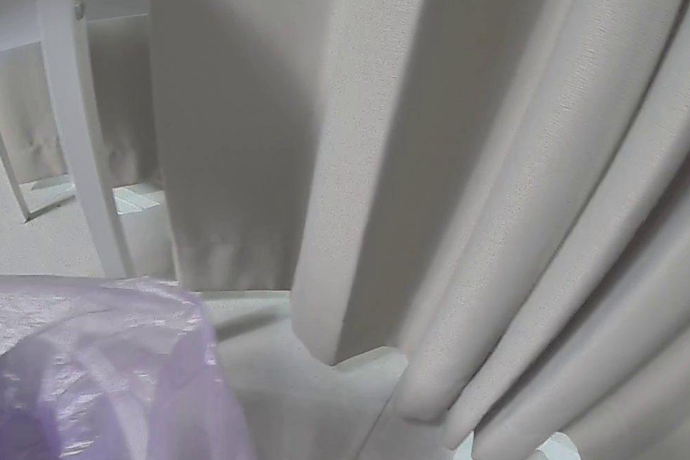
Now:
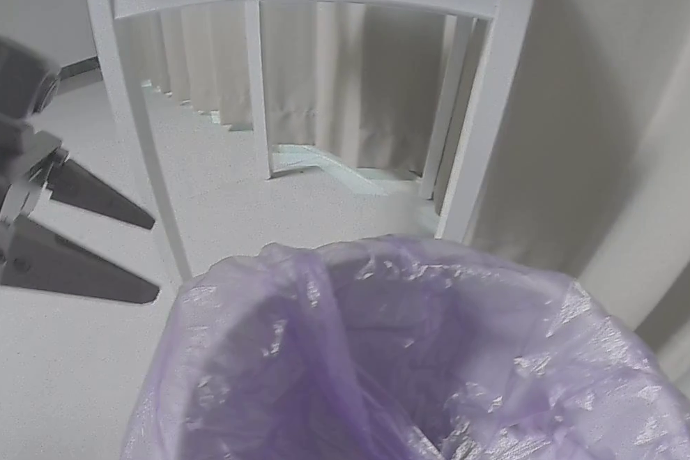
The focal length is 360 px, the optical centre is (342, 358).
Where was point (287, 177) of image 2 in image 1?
[44, 215]
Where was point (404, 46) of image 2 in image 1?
[119, 56]
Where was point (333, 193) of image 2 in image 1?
[86, 222]
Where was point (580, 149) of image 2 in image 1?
[250, 125]
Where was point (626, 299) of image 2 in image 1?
[331, 275]
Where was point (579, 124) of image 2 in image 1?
[238, 99]
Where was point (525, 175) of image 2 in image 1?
[204, 170]
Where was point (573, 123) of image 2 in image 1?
[231, 100]
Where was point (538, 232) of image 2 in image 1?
[246, 223]
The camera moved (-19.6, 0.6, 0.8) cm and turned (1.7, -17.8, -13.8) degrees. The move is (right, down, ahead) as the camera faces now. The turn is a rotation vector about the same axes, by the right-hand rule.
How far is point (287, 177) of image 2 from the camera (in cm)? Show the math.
In image 1: (44, 215)
Lens distortion: too large to triangulate
Depth ≈ 70.4 cm
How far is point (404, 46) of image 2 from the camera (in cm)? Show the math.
In image 1: (119, 56)
Lens distortion: too large to triangulate
Depth ≈ 49.0 cm
